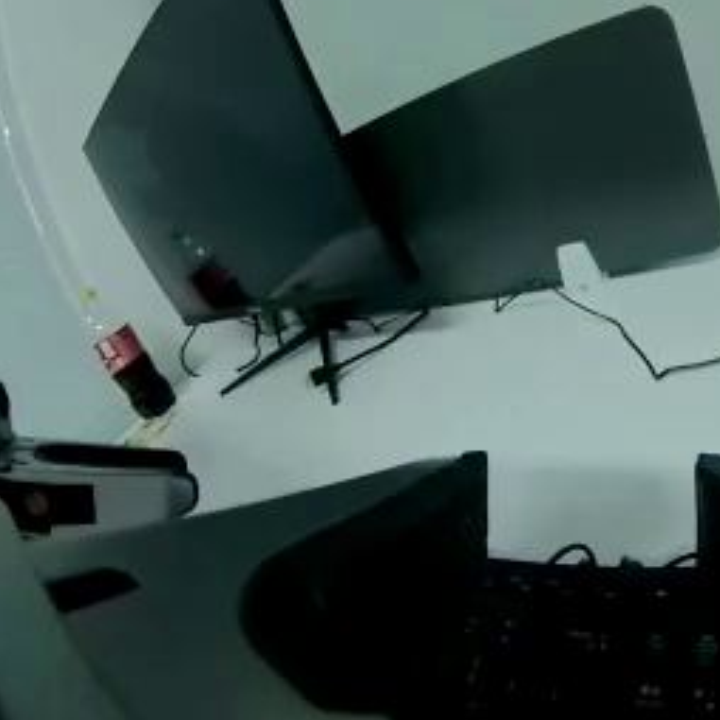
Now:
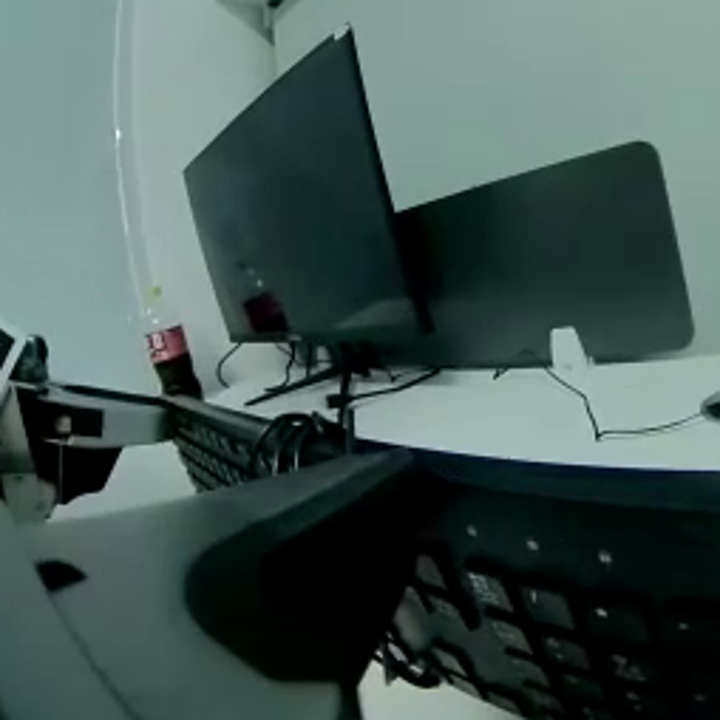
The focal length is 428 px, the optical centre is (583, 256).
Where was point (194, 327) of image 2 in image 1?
[142, 322]
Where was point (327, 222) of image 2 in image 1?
[261, 165]
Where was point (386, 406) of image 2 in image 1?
[378, 367]
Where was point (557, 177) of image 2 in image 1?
[545, 61]
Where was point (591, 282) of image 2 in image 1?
[599, 182]
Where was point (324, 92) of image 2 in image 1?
[225, 1]
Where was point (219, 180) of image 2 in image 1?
[125, 142]
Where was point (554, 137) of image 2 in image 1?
[516, 17]
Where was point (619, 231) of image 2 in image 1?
[632, 120]
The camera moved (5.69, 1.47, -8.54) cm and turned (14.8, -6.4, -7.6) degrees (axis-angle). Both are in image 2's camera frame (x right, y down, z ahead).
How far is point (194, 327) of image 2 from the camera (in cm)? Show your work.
Match in image 1: (142, 322)
Lens distortion: too large to triangulate
Depth by eye ≈ 79.7 cm
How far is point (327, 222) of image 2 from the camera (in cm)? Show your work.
Match in image 1: (261, 165)
Lens distortion: too large to triangulate
Depth by eye ≈ 49.5 cm
